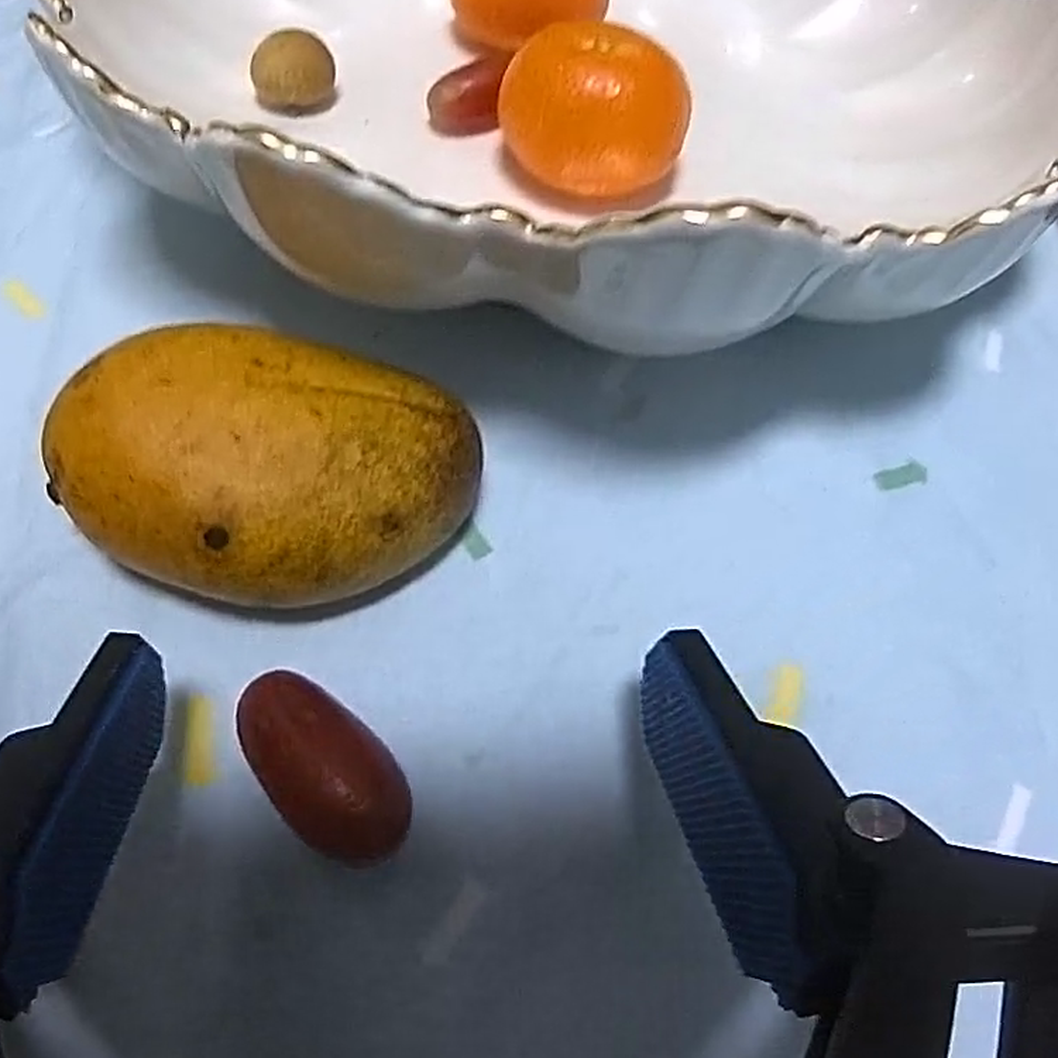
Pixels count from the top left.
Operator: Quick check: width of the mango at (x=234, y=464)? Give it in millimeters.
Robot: Just about 45 mm.
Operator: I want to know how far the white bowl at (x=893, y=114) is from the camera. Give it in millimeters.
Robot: Roughly 214 mm from the viewpoint.
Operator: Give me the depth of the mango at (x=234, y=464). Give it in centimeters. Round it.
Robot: Maybe 13 cm.
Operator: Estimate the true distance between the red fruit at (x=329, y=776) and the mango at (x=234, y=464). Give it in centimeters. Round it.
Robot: ~5 cm
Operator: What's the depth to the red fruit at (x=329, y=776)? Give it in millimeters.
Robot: About 116 mm.
